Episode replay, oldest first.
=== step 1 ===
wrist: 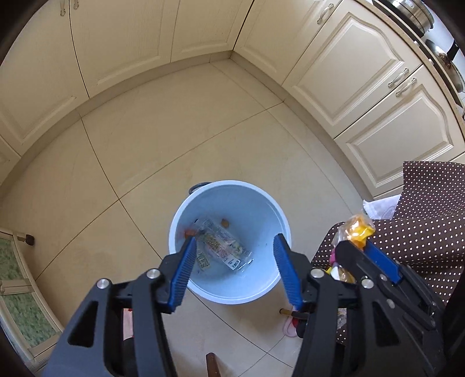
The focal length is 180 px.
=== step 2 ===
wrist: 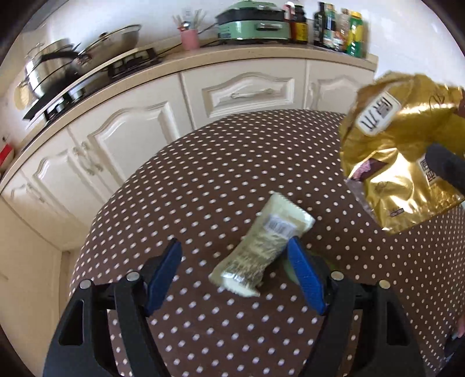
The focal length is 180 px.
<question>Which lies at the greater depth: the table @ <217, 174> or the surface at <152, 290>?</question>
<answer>the table @ <217, 174></answer>
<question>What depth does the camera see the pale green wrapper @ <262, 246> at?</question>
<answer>about 4.8 inches</answer>
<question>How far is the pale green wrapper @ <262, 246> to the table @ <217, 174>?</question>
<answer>about 3.5 inches</answer>
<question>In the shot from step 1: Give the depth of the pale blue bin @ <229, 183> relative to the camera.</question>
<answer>about 14.2 inches</answer>
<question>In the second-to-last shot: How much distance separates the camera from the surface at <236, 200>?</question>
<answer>about 17.0 inches</answer>
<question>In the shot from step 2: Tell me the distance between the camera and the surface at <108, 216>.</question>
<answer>about 6.3 inches</answer>
